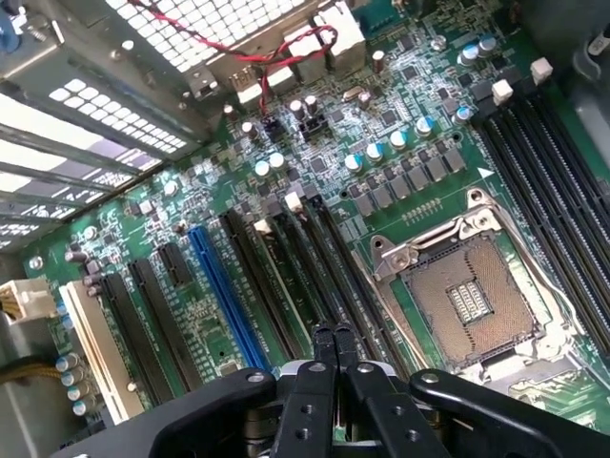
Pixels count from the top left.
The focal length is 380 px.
Is the breadth of the processor socket smaller than 8.3 cm? Return a boolean.
True
